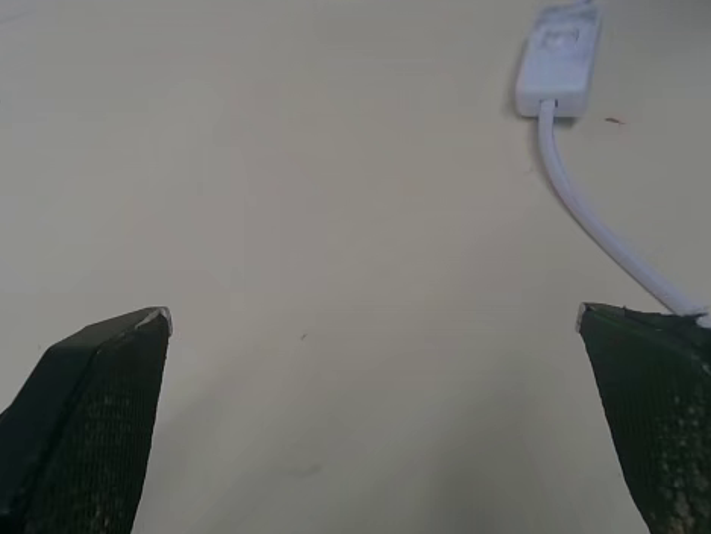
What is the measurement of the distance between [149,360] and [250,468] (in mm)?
47

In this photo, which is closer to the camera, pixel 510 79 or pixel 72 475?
pixel 72 475

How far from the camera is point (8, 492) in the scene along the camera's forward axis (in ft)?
0.184

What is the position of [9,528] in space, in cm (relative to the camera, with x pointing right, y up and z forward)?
(-3.3, -2.5, 5.5)

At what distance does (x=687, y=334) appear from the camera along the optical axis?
0.080m

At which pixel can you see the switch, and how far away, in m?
[558,56], 0.223 m

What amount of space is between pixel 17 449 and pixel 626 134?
22.8cm

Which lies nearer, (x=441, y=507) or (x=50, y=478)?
(x=50, y=478)

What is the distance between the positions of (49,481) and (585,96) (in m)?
0.212

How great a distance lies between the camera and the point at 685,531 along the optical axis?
7.5 centimetres

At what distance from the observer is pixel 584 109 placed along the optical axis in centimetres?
22.1

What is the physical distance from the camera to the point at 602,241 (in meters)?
0.192

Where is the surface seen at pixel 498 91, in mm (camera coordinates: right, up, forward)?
(57, 70, 243)

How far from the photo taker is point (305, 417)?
0.141m

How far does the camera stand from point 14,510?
5.5 centimetres

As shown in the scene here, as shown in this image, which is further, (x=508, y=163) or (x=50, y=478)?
(x=508, y=163)

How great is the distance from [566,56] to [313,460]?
17.3 cm

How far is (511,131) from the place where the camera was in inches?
8.99
